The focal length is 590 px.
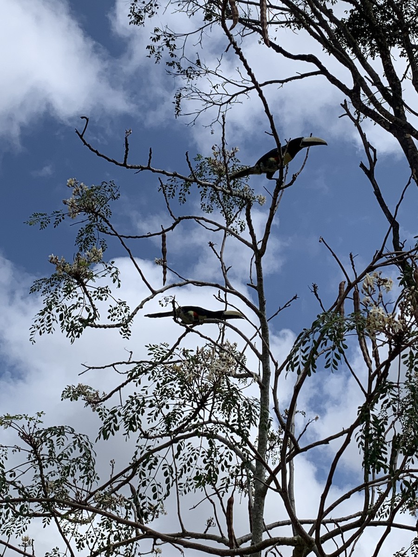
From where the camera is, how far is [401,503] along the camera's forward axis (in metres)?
3.09

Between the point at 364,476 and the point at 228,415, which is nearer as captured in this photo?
the point at 364,476

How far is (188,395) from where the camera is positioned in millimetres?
3678

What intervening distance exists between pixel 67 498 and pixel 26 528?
44 cm

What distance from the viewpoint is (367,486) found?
305cm

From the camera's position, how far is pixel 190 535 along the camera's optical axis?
4.18m

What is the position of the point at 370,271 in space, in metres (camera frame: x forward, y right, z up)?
(3.09, 0.85, 0.04)

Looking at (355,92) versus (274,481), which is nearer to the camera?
(274,481)

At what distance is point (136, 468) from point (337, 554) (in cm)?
155

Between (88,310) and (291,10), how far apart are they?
14.6 feet

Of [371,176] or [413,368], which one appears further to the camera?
[371,176]

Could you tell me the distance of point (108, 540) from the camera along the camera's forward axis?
4.20m

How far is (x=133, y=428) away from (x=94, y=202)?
193cm

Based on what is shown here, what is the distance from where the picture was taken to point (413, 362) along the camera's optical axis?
279 cm

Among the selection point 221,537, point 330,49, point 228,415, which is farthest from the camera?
point 330,49

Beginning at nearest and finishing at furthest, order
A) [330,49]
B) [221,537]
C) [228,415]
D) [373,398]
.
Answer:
1. [373,398]
2. [228,415]
3. [221,537]
4. [330,49]

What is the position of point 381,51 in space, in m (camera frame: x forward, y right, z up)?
(6.54, 1.91, 2.53)

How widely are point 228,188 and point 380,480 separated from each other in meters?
2.53

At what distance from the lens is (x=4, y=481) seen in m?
3.94

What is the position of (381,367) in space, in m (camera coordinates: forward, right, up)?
(2.70, 0.79, -0.41)

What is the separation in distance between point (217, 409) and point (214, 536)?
1.27 metres

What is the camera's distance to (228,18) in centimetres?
638

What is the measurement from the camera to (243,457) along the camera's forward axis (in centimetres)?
402
